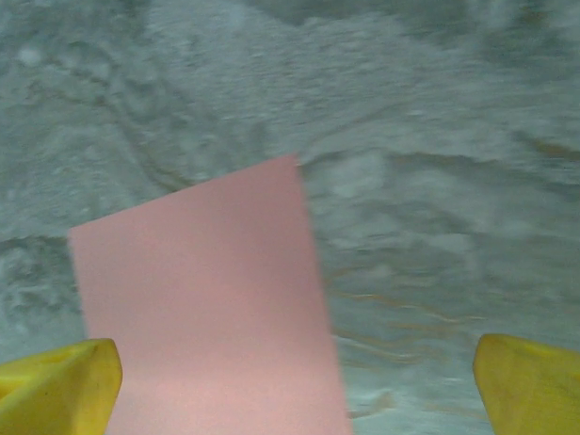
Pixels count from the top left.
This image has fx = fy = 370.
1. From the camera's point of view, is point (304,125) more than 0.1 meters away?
yes
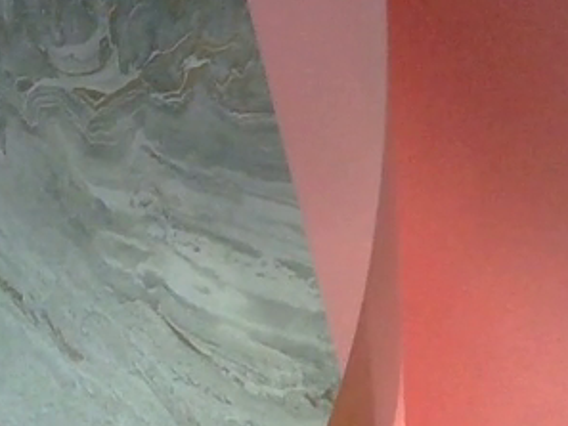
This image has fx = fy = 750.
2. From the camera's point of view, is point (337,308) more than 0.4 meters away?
no
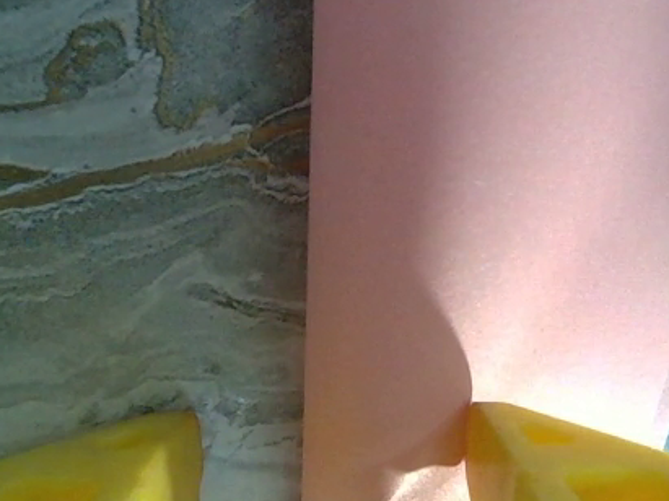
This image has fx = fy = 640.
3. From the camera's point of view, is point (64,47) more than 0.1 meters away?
no
